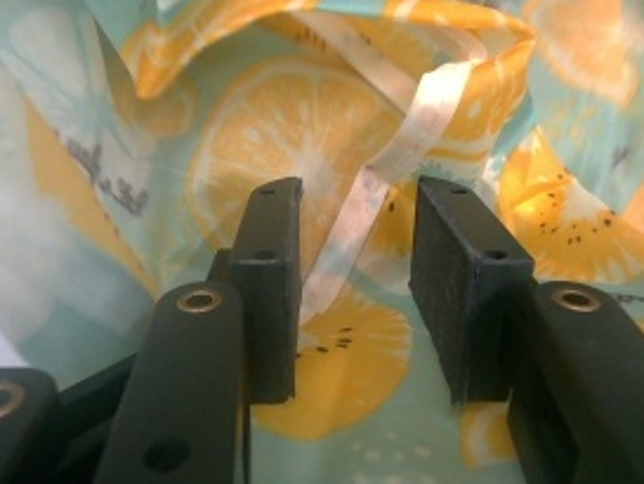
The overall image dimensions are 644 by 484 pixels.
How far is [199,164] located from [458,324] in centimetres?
6.0

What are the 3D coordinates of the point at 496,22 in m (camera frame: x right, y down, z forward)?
(0.027, -0.034, 0.078)

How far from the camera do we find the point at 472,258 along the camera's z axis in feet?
0.246

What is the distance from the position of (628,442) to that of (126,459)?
0.049 meters

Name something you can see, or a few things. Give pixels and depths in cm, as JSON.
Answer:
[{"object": "pale ribbon", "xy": [421, 131], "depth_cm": 8.2}]

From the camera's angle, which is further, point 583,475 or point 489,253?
point 489,253

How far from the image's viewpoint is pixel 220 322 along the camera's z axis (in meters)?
0.067

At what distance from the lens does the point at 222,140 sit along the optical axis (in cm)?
10.4

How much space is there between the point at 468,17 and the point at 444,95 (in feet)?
0.040

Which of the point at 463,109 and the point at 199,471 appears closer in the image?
the point at 199,471

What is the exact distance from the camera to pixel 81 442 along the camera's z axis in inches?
2.54

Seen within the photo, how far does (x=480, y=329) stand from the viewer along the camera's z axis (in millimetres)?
77

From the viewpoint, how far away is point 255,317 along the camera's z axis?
0.252 feet

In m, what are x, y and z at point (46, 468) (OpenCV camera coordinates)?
(-0.031, 0.026, 0.058)

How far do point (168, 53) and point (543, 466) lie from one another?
0.291 ft

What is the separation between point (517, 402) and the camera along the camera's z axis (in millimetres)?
76

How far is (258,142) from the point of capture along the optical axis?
10.3cm

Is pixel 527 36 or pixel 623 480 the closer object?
pixel 623 480
